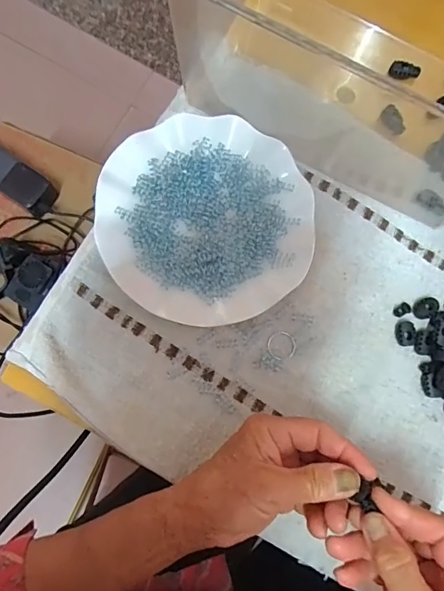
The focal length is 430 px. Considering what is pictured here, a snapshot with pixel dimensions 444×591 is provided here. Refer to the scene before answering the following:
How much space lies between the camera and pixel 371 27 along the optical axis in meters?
0.433

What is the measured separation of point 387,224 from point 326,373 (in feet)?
0.498

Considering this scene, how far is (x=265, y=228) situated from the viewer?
0.379 m

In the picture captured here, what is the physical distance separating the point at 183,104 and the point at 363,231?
0.209 metres

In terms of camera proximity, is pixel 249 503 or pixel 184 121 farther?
pixel 184 121

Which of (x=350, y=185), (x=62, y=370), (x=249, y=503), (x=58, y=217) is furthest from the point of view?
(x=58, y=217)

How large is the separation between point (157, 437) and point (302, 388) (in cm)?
13.0

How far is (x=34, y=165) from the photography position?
0.681 metres

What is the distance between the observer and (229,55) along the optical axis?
1.349 feet

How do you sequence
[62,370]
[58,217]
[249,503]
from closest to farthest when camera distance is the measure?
[249,503]
[62,370]
[58,217]

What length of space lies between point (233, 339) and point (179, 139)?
0.185m

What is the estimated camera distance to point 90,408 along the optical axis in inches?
13.68

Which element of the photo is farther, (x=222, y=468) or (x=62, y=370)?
(x=62, y=370)

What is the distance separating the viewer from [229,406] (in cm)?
36.2

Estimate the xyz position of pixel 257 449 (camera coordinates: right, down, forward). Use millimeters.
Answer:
(24, 107, 295)

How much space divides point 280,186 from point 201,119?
93 mm

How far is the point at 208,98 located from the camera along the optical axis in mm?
396

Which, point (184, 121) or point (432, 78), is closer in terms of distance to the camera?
point (184, 121)

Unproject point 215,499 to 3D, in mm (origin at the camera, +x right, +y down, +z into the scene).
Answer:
(-4, 133, 278)

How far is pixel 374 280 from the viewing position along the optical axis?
0.391 metres

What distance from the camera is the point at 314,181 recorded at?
402 millimetres

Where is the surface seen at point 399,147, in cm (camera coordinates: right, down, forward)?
(17.4, -14.5, 41.8)

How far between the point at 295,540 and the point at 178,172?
0.328 meters
